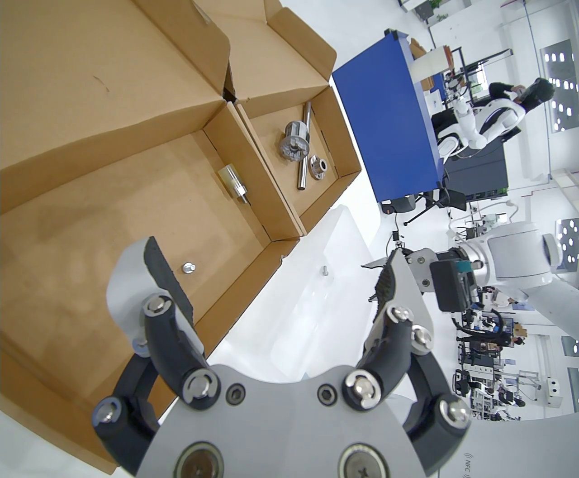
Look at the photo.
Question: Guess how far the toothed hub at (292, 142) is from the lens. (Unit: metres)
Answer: 0.395 metres

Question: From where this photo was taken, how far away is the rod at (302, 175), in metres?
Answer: 0.448 metres

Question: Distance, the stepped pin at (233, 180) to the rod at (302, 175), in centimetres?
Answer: 18.6 centimetres

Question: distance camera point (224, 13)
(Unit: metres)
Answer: 0.367 metres

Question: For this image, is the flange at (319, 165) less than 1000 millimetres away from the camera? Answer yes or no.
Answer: Yes

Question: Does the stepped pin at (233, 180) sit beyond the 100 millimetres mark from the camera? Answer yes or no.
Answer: Yes

